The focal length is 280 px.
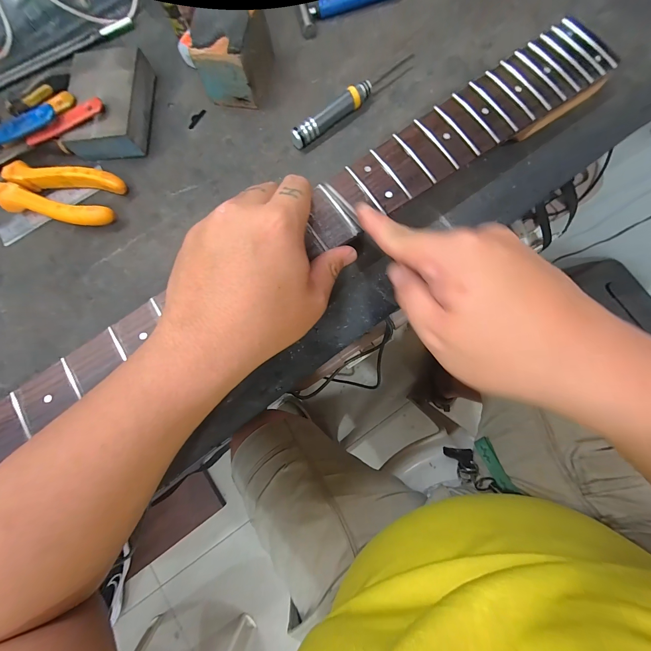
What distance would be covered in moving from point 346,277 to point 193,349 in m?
0.145

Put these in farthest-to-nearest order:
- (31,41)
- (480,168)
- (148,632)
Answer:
(148,632), (31,41), (480,168)

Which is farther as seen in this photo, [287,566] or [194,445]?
[287,566]

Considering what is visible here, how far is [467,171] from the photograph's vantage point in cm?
26.0

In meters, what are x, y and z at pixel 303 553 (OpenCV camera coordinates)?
(-0.029, 0.303, 0.376)

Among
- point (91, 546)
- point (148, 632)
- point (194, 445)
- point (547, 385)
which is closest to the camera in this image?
point (547, 385)

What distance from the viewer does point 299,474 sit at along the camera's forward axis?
0.406m

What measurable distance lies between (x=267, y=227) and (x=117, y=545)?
9.34 inches

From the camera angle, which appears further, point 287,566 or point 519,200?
point 287,566

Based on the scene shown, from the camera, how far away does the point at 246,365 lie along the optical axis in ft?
0.572

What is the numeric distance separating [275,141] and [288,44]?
0.113m

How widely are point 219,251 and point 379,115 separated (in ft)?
0.741

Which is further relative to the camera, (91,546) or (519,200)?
(519,200)

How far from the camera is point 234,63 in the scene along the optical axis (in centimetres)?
24.5

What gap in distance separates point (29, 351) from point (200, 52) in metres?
0.307

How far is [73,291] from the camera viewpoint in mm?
264

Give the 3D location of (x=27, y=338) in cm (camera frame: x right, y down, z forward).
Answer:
(-27.8, 1.2, 26.3)

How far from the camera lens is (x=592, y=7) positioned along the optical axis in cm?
28.3

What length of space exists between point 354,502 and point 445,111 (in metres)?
0.470

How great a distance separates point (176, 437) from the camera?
0.580 feet

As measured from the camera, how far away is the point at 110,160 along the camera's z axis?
286 millimetres

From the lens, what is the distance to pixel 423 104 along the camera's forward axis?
0.899 feet

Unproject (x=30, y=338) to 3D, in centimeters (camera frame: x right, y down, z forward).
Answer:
(-27.4, 1.2, 26.2)
